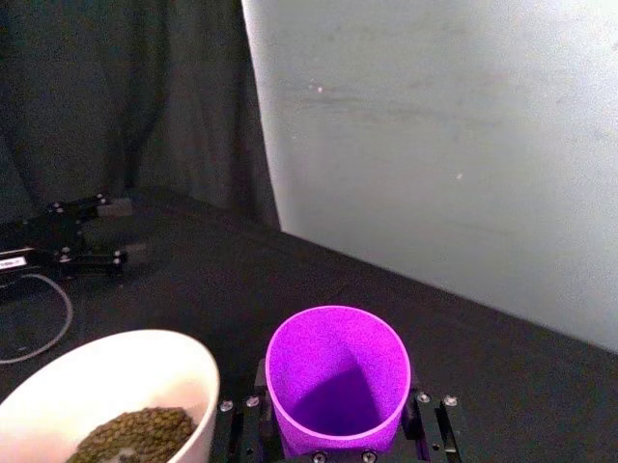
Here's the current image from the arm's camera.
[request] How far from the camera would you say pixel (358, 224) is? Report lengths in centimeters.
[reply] 88.1 cm
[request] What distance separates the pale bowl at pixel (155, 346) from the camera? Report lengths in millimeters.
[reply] 289 mm
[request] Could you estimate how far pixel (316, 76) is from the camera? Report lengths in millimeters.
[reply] 812 mm
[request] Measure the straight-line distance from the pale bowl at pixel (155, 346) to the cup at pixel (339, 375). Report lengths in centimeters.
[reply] 18.0 cm
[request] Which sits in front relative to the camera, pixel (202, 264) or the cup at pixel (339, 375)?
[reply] The cup at pixel (339, 375)
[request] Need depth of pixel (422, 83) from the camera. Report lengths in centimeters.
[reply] 66.7 cm
